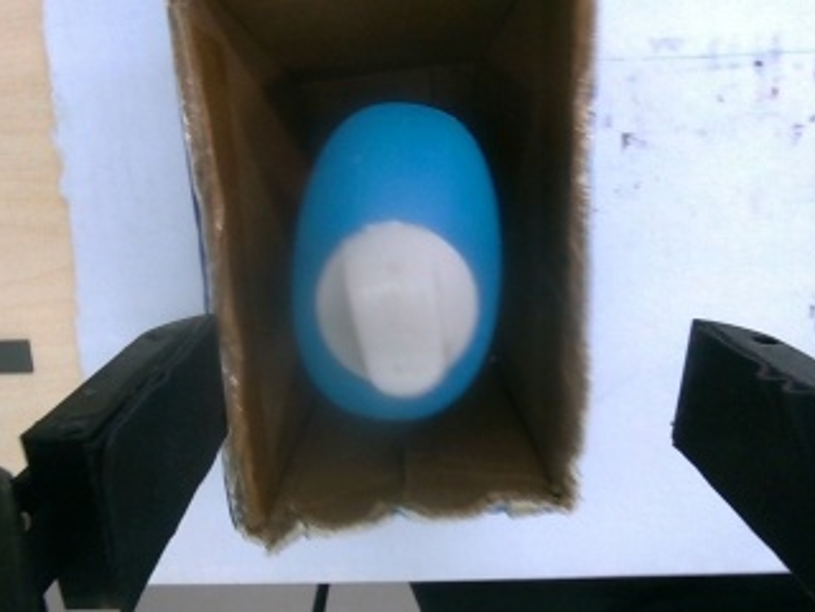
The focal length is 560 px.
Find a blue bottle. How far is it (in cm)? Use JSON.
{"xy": [398, 256], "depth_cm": 10.6}
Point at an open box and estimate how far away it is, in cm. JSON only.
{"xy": [235, 317], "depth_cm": 14.8}
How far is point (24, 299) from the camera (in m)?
0.331
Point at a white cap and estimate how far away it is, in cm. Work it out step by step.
Pixel: (398, 307)
Edges: (333, 256), (463, 354)
Size in pixels = √((463 - 333)² + (354 - 256)²) = 163 px
Actual size ≈ 3.3 cm
Distance = focal length · actual size / size in pixels = 560 · 3.3 / 163 = 11.3 cm
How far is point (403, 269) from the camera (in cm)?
10.5
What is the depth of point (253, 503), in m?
0.149
